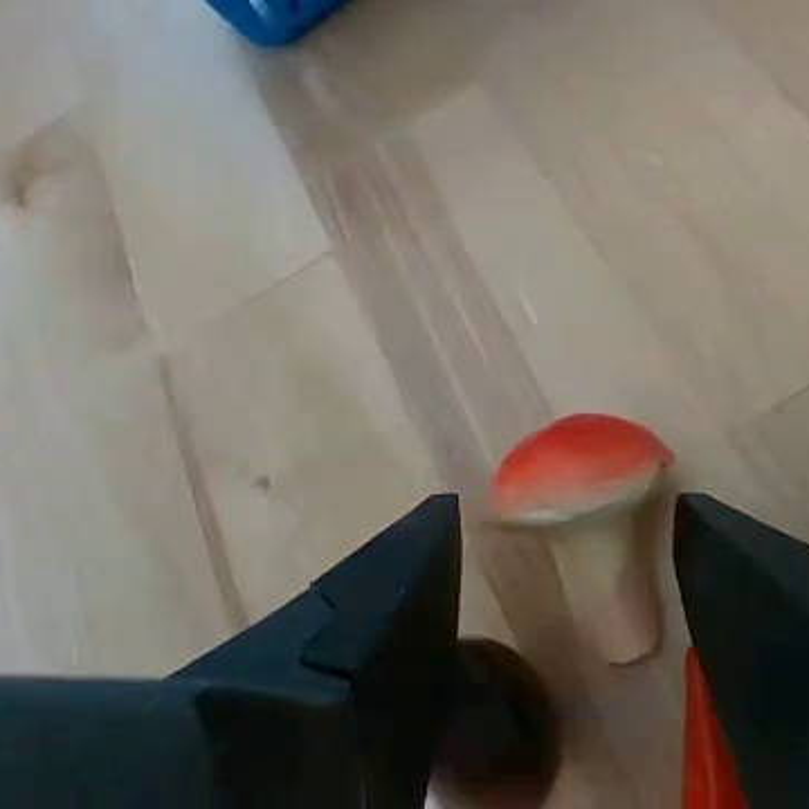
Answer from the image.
The gripper's vertical error to the mushroom located at column 583, row 468, expressed in its own frame, is 1.1 centimeters up.
The sideways correction needed to align the end effector with the mushroom located at column 583, row 468 is 0.1 centimeters right.
